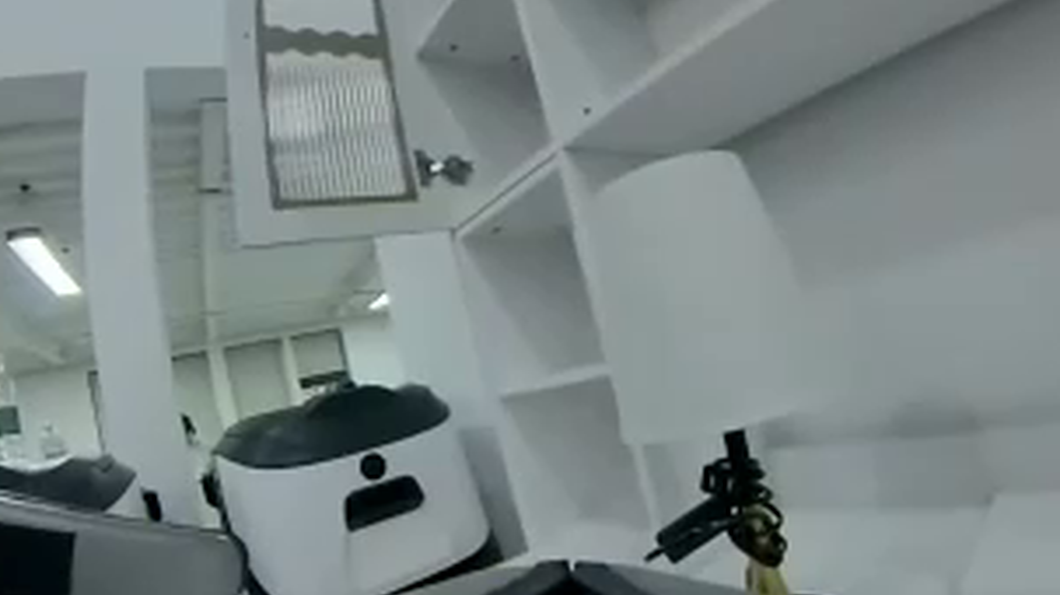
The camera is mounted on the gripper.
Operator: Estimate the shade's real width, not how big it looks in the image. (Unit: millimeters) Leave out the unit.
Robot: 125
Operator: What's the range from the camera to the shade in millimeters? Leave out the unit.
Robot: 306
